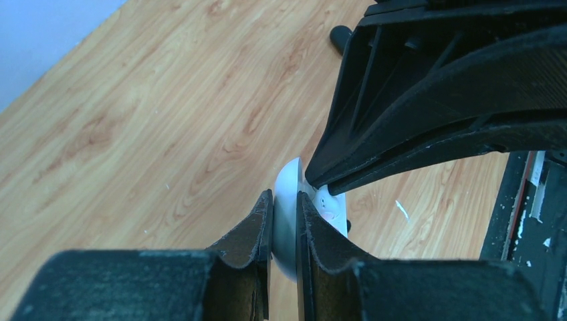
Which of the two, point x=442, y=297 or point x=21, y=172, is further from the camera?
point x=21, y=172

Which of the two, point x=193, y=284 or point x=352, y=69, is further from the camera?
point x=352, y=69

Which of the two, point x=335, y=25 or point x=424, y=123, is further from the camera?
point x=335, y=25

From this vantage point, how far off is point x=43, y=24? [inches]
Close to 17.1 inches.

